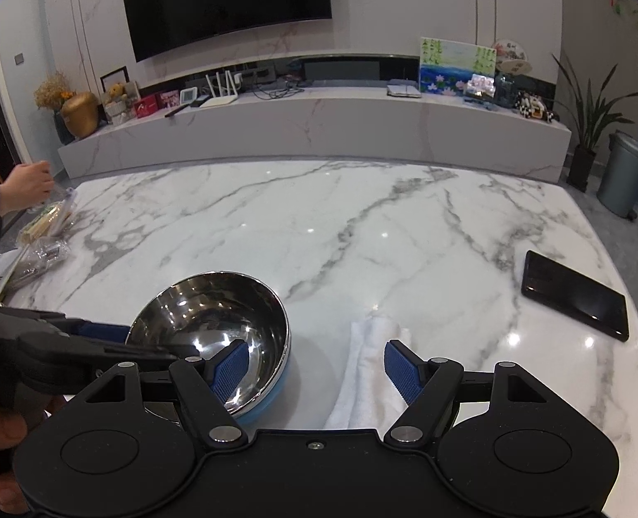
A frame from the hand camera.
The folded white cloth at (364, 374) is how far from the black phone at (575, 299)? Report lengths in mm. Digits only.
262
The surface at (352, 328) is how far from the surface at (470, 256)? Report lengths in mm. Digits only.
171
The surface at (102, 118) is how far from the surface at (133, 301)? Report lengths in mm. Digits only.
2367
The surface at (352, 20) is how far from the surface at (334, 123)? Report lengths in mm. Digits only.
575
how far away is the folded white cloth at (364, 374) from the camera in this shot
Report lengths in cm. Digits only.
22.1
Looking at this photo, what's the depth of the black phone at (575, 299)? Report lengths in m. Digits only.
0.259
